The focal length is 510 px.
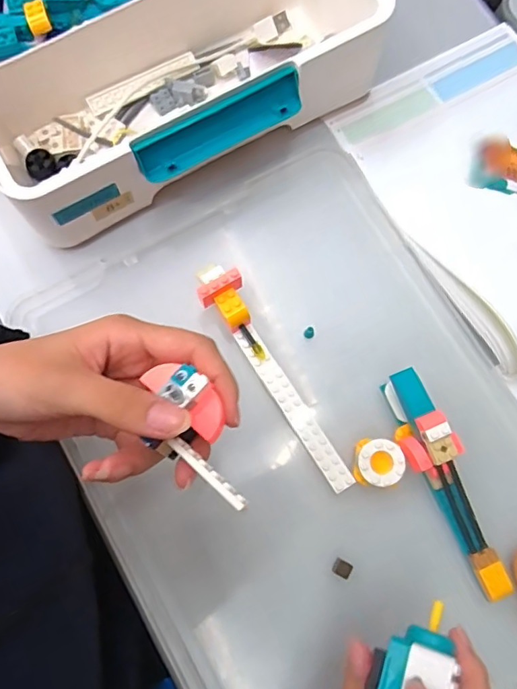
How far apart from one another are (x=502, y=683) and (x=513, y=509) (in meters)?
0.112

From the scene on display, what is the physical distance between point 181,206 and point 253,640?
0.324m

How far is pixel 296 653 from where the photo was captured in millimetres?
322

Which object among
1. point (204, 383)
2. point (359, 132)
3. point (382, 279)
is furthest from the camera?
point (359, 132)

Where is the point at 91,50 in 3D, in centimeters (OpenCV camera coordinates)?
(-12.2, -21.3, 38.8)

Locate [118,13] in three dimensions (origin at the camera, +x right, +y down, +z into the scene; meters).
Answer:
(-0.100, -0.233, 0.378)

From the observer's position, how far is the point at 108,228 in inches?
15.90

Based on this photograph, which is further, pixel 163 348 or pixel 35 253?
pixel 35 253

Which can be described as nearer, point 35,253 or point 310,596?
point 310,596

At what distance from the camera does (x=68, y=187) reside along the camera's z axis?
0.335 m

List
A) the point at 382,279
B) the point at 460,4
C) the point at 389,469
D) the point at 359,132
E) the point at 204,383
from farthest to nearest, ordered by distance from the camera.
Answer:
the point at 460,4 → the point at 359,132 → the point at 382,279 → the point at 389,469 → the point at 204,383

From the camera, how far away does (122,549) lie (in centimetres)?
34.1

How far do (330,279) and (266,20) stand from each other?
0.226 metres

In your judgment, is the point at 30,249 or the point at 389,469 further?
the point at 30,249

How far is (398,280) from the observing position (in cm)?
39.2

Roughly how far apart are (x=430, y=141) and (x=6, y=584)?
0.425 m

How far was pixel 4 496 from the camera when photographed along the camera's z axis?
0.250 metres

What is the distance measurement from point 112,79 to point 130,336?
272mm

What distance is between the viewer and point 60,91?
1.319ft

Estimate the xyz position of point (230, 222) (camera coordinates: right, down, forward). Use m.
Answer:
(-0.022, -0.094, 0.402)

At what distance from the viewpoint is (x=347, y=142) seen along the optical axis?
428mm

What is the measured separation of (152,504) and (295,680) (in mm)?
148

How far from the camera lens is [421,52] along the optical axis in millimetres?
489
